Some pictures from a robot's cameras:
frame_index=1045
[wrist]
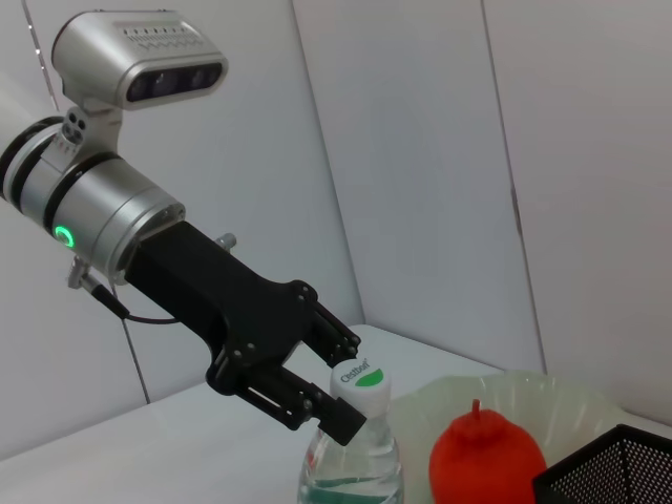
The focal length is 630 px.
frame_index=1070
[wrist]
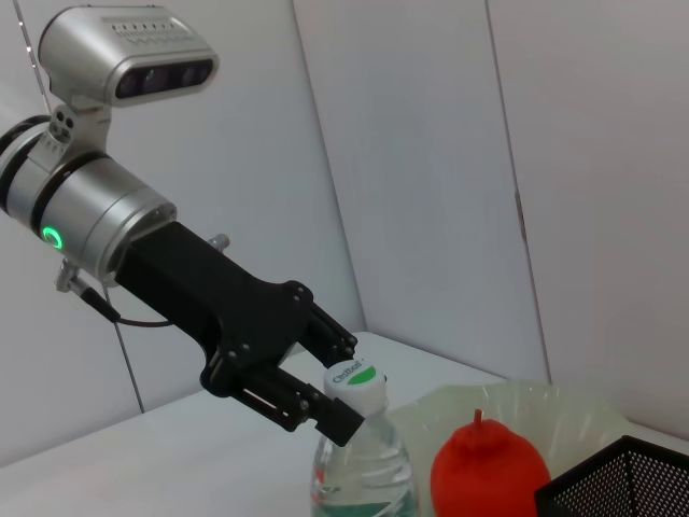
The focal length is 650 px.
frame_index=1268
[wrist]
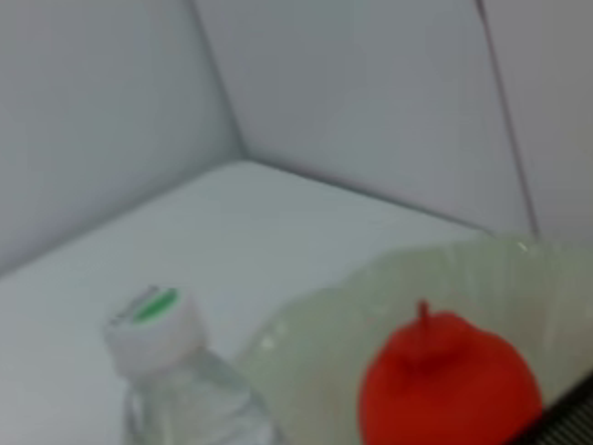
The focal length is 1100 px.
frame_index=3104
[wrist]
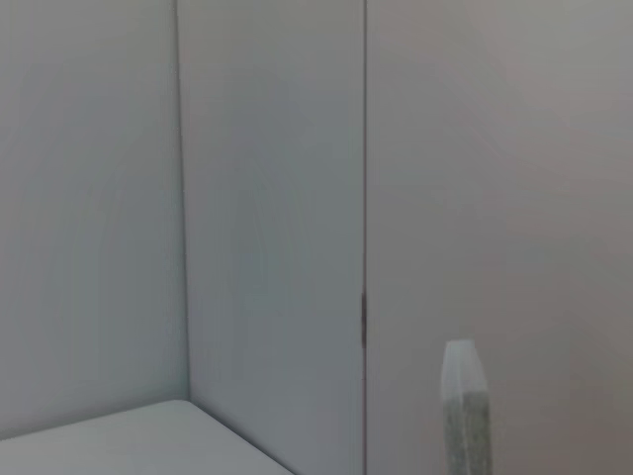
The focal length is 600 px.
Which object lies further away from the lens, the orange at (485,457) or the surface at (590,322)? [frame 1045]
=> the surface at (590,322)
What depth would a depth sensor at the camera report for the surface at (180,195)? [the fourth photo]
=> 0.82m
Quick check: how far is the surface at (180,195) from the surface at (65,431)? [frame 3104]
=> 0.33m
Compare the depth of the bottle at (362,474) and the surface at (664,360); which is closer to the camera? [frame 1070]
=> the bottle at (362,474)
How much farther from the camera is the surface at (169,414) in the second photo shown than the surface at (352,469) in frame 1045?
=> 0.47m
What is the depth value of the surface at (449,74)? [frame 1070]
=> 0.65m
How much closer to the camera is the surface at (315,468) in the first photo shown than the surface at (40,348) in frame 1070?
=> 0.44m
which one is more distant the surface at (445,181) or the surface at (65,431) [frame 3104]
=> the surface at (65,431)
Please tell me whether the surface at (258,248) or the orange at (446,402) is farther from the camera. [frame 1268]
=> the surface at (258,248)
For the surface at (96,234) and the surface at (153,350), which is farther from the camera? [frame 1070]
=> the surface at (153,350)
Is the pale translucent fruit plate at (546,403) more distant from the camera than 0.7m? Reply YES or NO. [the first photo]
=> NO
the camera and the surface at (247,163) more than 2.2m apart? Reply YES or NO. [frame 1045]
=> NO
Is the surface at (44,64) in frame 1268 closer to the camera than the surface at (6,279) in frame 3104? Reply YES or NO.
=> NO
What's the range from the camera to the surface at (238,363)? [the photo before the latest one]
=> 0.58m
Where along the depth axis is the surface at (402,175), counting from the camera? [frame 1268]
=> 0.80m
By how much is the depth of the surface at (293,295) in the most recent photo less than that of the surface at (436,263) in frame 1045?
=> 0.17m
